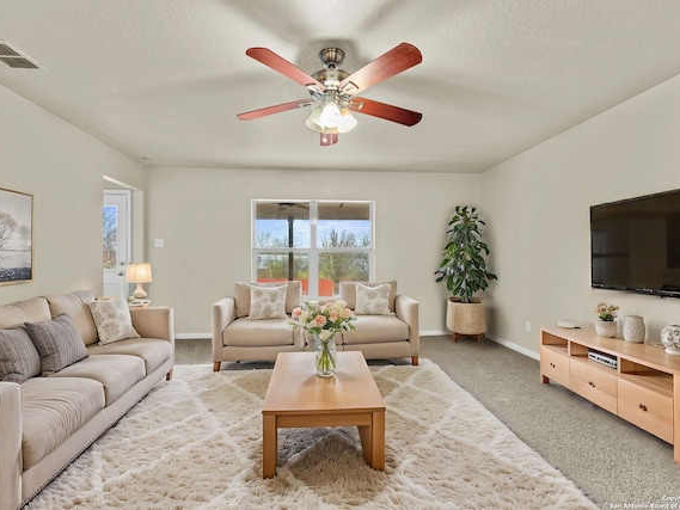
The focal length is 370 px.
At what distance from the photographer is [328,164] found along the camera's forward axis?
16.9 feet

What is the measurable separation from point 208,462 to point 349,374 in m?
1.05

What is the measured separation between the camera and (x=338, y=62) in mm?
2309

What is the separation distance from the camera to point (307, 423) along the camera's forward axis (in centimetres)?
208

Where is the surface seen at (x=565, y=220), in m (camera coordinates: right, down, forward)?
(2.35, -0.36, 3.90)

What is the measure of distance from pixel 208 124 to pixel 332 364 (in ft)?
8.41

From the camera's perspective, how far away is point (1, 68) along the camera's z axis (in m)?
2.43

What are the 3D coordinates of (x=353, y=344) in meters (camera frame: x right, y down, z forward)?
(0.14, 0.97, 4.00)

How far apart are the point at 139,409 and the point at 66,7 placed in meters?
2.72

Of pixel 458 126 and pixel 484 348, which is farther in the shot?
pixel 484 348

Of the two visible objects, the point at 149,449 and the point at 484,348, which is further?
the point at 484,348

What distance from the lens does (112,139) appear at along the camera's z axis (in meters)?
3.97

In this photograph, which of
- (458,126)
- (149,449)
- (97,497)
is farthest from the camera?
(458,126)

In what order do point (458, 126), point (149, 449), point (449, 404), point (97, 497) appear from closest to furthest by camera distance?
1. point (97, 497)
2. point (149, 449)
3. point (449, 404)
4. point (458, 126)

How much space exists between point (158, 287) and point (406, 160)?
3.94 metres

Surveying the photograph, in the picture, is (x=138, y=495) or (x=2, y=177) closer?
(x=138, y=495)

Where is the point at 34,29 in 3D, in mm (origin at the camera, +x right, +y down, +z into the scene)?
(-1717, -1267, 2012)

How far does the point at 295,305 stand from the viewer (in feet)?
15.0

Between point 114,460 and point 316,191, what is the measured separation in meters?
4.13

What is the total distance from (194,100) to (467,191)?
4.26m

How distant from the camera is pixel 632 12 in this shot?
1.96 metres

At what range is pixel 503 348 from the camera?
16.0 ft

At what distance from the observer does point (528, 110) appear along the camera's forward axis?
3269 mm
